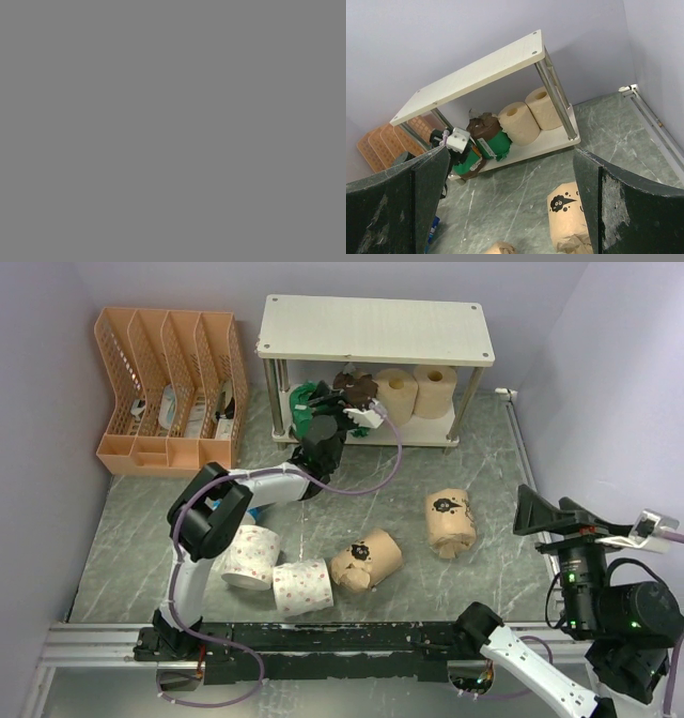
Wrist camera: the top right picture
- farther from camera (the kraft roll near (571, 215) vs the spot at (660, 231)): The kraft roll near (571, 215)
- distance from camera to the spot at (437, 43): 748 millimeters
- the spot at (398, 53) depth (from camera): 780 millimeters
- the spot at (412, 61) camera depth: 795 millimeters
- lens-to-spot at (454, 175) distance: 771 millimeters
